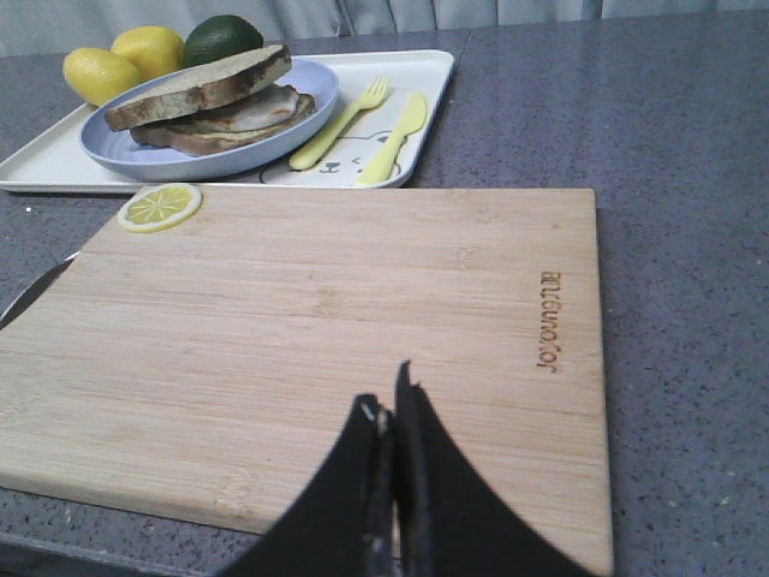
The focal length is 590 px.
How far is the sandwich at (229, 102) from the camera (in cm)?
50.1
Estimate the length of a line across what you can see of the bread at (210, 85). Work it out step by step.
Physical size ≈ 16.4 cm
Edges: (105, 117), (290, 61)
Size in pixels = sqrt((290 - 105)^2 + (117 - 61)^2) = 193 px
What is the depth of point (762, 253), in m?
0.331
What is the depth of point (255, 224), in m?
0.395
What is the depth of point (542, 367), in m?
0.267
